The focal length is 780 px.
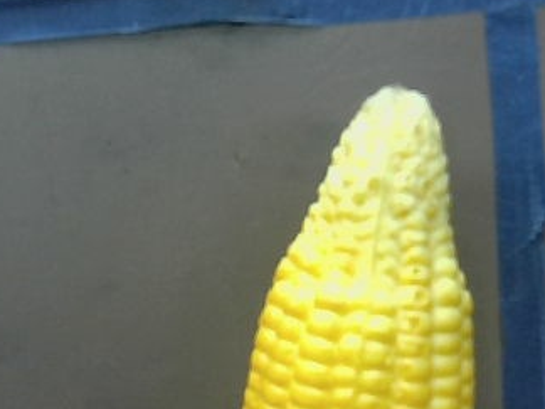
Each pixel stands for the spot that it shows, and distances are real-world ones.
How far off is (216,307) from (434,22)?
75 mm

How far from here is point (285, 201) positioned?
0.542ft

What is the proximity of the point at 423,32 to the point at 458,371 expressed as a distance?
0.068 metres

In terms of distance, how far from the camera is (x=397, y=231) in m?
0.134

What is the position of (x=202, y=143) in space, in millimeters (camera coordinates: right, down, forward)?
(-15, -13, 165)

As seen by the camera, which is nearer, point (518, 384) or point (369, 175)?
point (369, 175)

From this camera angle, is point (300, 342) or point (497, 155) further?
point (497, 155)

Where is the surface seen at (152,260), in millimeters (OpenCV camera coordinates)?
(-26, 12, 168)

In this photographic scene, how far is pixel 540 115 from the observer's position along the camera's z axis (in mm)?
160

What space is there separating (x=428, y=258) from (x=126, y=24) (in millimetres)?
79

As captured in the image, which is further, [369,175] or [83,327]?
[83,327]

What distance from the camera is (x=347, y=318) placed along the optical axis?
0.430ft

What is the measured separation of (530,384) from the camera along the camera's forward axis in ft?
0.548

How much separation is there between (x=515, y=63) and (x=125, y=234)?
8.9 cm

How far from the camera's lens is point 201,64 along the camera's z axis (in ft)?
0.534

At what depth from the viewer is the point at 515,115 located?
0.526ft

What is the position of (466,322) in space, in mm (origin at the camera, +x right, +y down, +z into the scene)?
(35, 21, 140)

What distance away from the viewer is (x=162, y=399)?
0.564 feet

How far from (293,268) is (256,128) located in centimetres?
3.7

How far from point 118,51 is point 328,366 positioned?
79 mm

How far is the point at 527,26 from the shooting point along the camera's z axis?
0.518ft
